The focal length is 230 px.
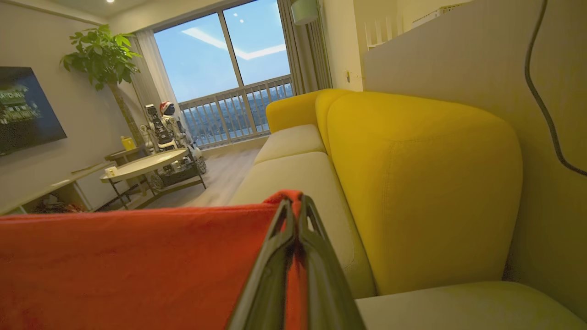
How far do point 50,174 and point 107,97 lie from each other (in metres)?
1.226

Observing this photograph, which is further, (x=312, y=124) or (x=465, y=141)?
(x=312, y=124)

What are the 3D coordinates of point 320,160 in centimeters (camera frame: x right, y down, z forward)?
(15.3, -2.6, 128.1)

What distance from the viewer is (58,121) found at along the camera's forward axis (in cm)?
222.3

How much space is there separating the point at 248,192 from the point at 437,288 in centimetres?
82.1

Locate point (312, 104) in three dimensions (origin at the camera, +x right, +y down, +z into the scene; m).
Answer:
(0.205, -0.638, 2.394)

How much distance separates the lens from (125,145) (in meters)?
2.669

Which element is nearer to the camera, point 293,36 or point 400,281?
point 400,281

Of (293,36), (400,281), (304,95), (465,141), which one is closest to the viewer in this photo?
(465,141)

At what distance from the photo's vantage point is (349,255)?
61.8 cm

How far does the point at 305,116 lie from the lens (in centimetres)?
246.4

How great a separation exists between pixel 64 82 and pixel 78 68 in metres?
0.245

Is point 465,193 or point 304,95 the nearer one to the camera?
point 465,193

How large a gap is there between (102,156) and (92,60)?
1.122 metres

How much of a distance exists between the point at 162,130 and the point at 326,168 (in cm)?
227.4

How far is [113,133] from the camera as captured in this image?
9.356ft

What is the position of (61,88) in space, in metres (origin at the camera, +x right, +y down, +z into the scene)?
(-2.502, -0.831, 2.340)

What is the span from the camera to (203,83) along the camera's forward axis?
11.449 ft

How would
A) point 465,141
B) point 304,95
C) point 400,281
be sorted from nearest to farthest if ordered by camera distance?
point 465,141 → point 400,281 → point 304,95

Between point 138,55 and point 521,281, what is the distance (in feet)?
13.078

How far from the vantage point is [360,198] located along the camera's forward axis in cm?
60.7

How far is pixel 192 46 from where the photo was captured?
3286 mm

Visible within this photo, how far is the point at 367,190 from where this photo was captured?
53.2 cm
